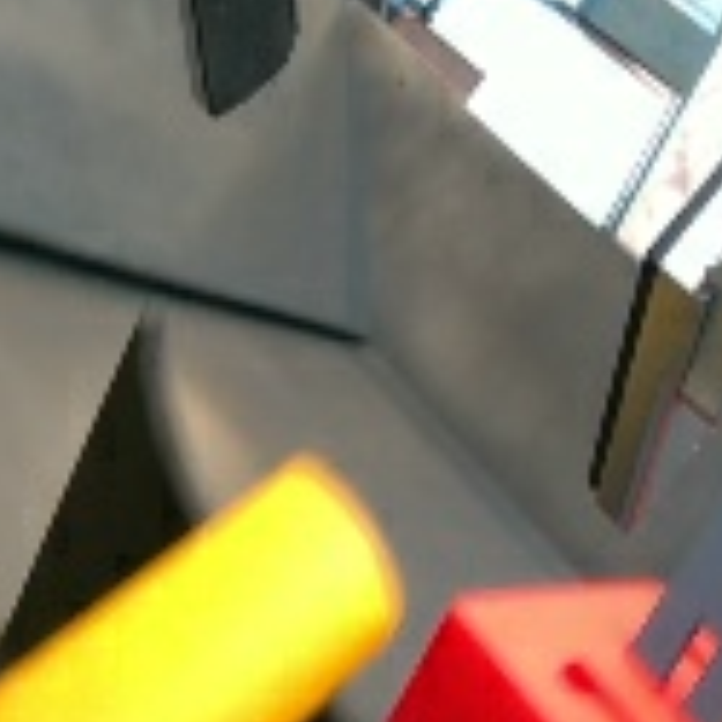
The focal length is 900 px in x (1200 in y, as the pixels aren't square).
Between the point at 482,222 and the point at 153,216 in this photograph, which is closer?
the point at 153,216

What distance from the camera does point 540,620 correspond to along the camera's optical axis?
0.997 ft

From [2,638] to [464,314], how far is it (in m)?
0.453

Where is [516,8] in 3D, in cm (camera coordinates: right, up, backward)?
(41.0, 69.1, -238.2)

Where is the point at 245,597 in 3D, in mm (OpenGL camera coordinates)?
(-20, -30, -153)

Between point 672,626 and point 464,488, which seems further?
point 464,488

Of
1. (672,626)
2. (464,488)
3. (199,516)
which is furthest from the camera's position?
(464,488)

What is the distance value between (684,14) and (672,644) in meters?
3.726

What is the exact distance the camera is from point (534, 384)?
0.605m

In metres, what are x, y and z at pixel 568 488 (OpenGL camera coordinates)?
(0.136, -0.063, -0.585)

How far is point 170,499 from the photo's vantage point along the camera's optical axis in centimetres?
19.1

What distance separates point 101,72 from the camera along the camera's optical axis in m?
0.443

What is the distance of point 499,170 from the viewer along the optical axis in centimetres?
64.2

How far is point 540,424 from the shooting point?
0.599 meters

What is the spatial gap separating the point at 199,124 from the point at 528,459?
0.871 ft

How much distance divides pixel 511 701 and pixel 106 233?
0.265m

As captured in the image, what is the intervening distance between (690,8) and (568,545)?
3.518 m

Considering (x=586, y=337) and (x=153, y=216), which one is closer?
(x=153, y=216)

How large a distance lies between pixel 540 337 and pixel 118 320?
305 mm

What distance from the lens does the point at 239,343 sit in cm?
48.5

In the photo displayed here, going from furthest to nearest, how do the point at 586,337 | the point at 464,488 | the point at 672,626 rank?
the point at 586,337, the point at 464,488, the point at 672,626

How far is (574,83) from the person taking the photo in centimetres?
227.4

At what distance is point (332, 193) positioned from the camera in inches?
24.89
